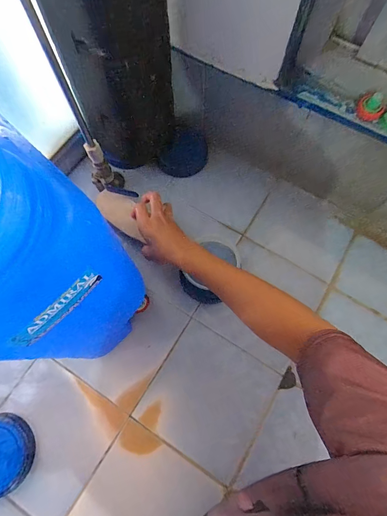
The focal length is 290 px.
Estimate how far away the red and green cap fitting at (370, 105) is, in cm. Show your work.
Opposite edges: (355, 107), (386, 107)
Real span ≈ 4.7 cm
Span in pixels = 386 - 355 = 31 px
Distance = focal length × real span / span in pixels = 290 × 4.7 / 31 = 44.0 cm
